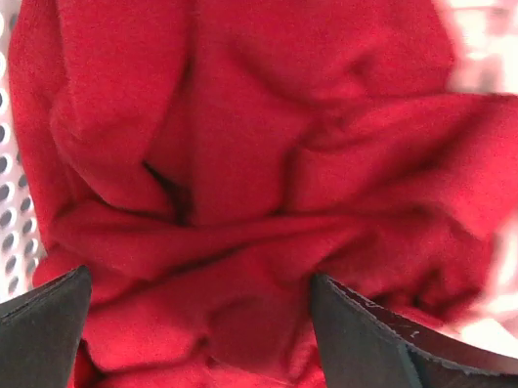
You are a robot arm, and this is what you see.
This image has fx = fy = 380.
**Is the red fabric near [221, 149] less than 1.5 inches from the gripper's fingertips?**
No.

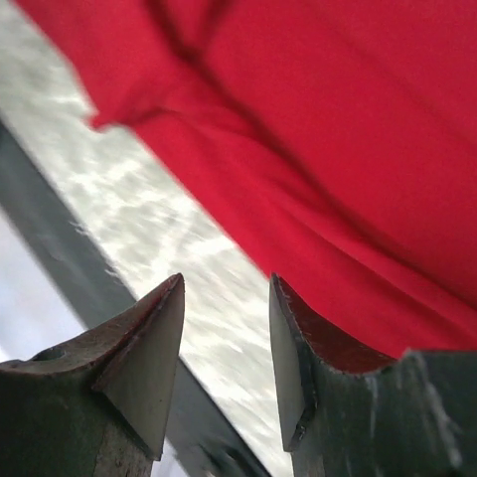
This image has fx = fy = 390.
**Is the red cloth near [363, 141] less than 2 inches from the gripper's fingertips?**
No.

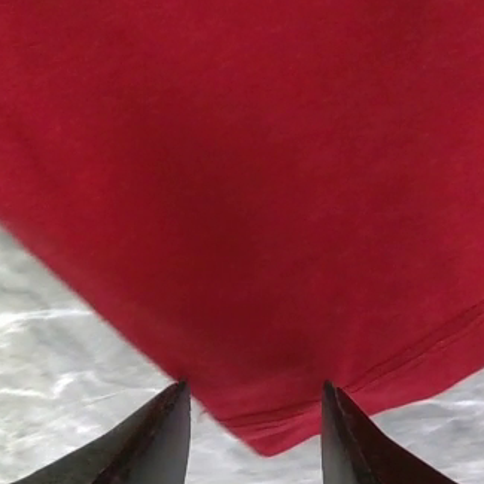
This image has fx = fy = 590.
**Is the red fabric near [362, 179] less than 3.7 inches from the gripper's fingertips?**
Yes.

